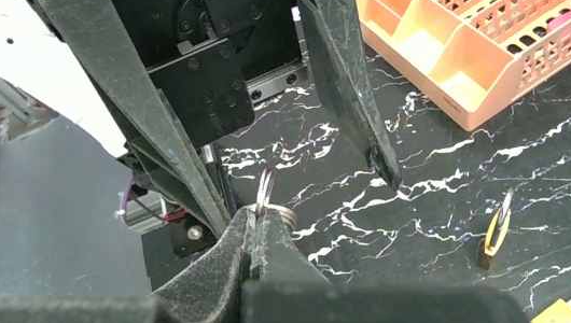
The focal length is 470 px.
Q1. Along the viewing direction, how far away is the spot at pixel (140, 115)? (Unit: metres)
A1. 0.174 metres

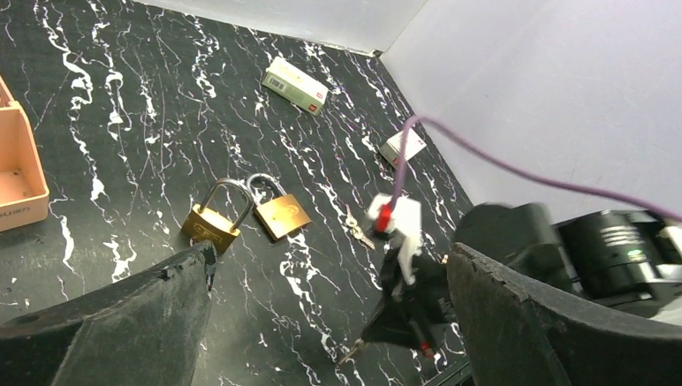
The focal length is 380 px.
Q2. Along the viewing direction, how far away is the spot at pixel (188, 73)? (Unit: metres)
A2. 0.592 metres

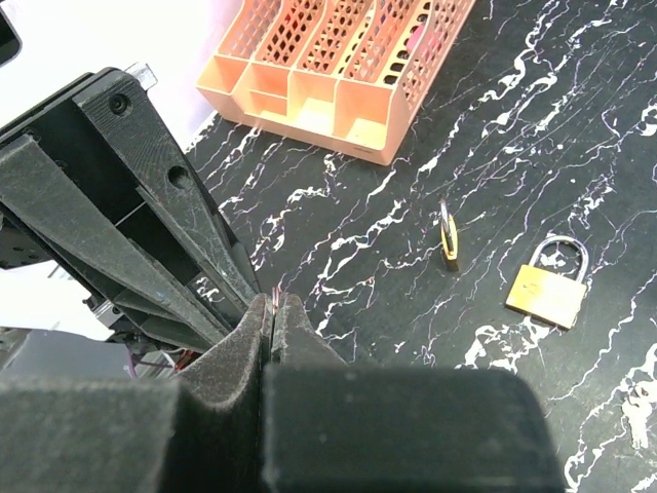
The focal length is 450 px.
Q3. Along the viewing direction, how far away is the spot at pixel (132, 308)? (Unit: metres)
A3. 0.190 metres

